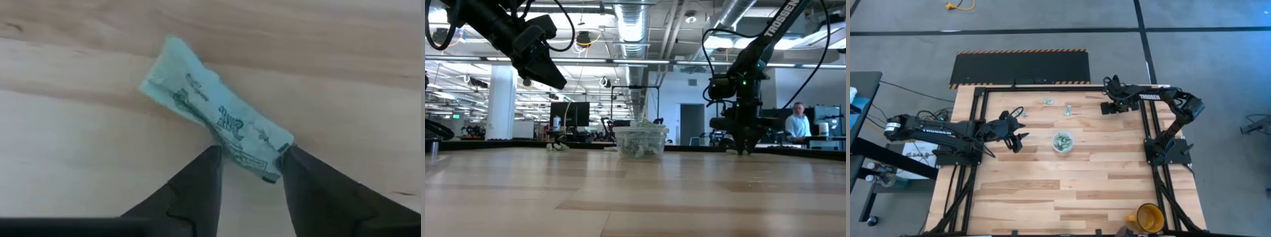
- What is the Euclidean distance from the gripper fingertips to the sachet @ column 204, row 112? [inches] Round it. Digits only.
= 1
